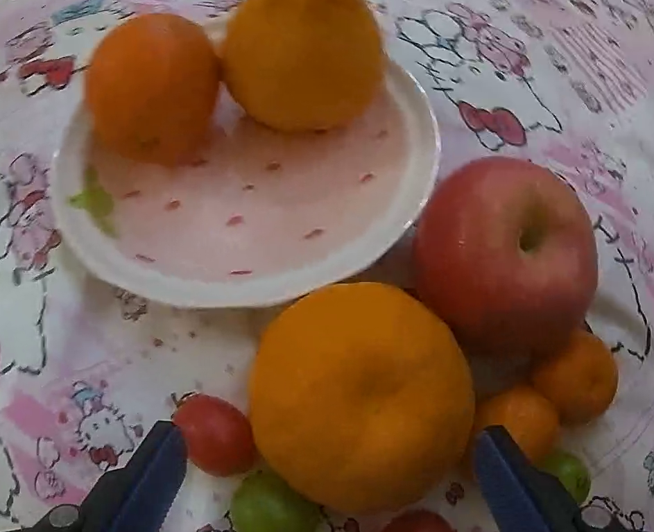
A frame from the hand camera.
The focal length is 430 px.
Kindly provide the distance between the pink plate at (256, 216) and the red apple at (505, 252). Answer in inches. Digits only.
4.7
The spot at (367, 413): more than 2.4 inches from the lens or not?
yes
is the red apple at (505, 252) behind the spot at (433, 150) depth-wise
no
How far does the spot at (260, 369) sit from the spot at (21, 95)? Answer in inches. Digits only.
10.4
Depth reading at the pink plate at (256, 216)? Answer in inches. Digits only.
8.1
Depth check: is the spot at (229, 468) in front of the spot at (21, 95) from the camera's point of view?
yes
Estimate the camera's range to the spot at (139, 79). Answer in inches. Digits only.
6.5
